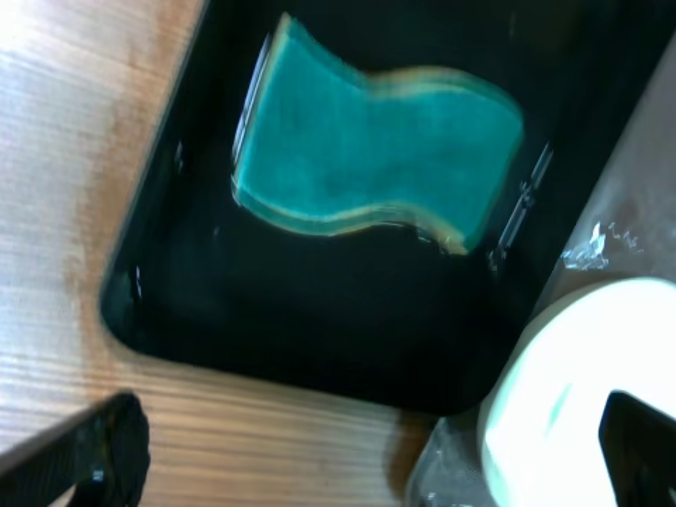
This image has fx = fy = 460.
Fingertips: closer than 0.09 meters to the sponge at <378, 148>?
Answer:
no
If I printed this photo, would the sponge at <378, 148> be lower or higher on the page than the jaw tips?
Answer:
higher
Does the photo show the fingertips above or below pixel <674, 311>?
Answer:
below
